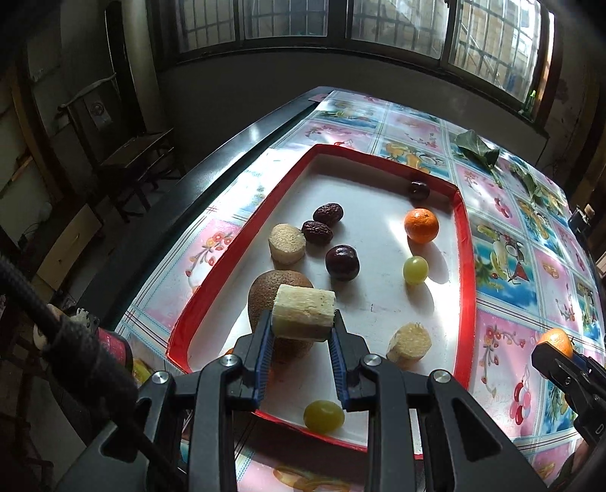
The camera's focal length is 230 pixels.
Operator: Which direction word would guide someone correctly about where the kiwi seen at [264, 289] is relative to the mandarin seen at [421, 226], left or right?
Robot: Left.
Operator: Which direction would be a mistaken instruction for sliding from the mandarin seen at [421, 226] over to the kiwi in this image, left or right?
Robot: Right.
